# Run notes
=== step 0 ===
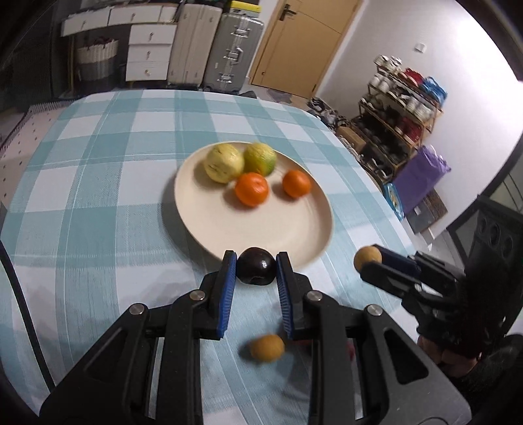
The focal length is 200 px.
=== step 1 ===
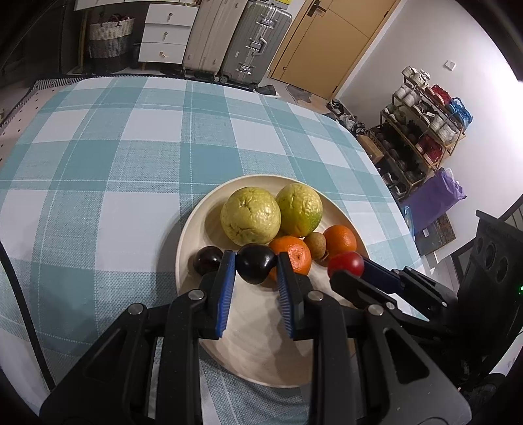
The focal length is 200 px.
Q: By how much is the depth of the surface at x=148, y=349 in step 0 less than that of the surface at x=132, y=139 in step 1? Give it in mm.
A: 151 millimetres
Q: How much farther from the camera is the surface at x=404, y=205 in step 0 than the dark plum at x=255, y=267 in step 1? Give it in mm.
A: 1211 millimetres
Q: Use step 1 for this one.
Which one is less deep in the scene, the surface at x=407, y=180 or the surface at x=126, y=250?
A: The surface at x=126, y=250
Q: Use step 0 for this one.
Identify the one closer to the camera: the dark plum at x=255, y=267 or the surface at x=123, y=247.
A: The dark plum at x=255, y=267
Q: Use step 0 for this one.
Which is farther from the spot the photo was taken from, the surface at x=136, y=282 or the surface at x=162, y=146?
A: The surface at x=162, y=146
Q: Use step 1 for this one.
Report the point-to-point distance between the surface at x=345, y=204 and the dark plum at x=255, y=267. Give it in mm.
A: 229 millimetres
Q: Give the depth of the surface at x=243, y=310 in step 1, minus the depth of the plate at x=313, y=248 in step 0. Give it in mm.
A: -89 millimetres
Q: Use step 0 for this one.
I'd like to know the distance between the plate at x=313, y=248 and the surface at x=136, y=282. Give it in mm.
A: 202 millimetres
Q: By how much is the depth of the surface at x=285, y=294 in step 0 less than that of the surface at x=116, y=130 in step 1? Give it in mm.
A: 113 millimetres
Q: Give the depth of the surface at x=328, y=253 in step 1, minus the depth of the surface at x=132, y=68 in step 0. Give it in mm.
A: -944 millimetres
